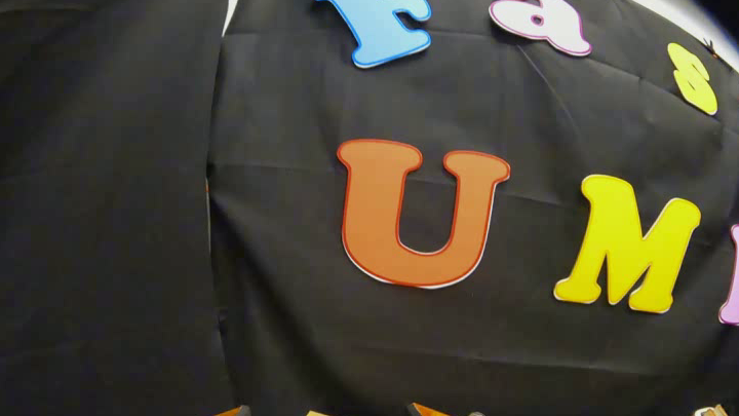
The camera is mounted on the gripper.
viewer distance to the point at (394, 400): 53.8 cm
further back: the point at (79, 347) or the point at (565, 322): The point at (565, 322)
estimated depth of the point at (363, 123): 57.3 cm
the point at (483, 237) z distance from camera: 53.8 cm
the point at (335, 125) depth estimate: 57.7 cm
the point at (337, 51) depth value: 57.6 cm
